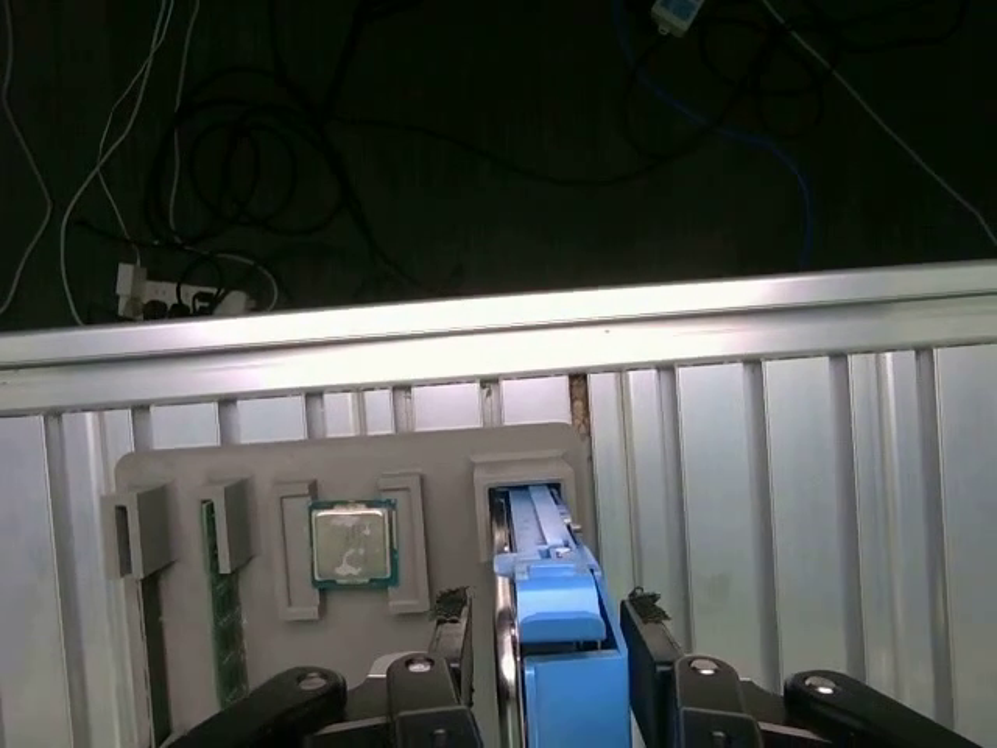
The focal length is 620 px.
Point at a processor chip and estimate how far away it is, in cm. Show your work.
Pixel: (352, 541)
Edges: (352, 501), (355, 587)
Size in pixels = √((355 − 352)² + (587 − 501)²) = 86 px
Physical size ≈ 3.6 cm
Distance = focal length × physical size / size in pixels = 620 × 3.6 / 86 = 26.0 cm
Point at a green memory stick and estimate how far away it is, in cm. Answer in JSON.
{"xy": [228, 600], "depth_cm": 25.6}
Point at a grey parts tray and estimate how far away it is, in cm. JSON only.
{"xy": [452, 454], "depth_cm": 26.8}
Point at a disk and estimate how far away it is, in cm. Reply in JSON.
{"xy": [563, 655], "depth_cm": 11.9}
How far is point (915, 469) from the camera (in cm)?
27.6
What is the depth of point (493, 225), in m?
1.08
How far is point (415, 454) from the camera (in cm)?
26.7
